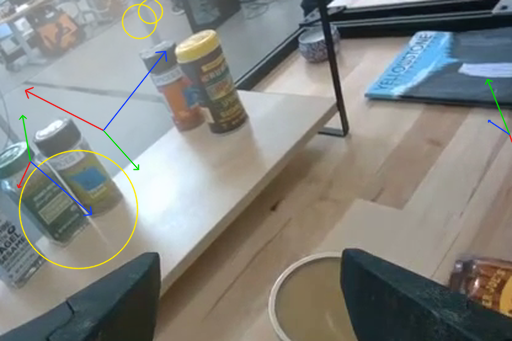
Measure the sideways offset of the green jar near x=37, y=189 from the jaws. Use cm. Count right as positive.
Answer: -18
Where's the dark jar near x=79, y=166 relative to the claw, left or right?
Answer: left
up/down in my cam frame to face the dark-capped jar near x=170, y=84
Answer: up
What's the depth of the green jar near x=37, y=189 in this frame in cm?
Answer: 39
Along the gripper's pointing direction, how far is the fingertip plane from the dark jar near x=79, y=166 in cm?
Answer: 30
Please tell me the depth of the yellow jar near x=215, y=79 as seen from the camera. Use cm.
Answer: 44
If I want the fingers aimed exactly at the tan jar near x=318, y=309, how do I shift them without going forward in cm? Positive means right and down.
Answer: [+4, +6]
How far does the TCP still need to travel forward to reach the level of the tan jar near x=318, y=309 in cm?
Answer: 7
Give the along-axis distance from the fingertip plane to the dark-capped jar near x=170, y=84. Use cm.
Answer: 41
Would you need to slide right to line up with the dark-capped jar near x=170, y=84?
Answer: nope
